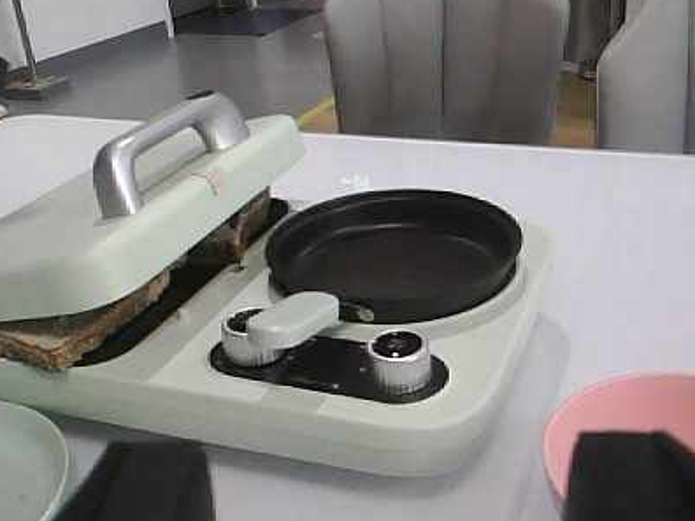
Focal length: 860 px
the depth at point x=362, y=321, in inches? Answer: 19.3
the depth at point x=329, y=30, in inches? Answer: 69.1
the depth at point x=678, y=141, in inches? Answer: 50.0
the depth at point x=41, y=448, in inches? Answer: 19.3
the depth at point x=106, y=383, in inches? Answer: 18.4
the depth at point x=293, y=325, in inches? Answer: 16.5
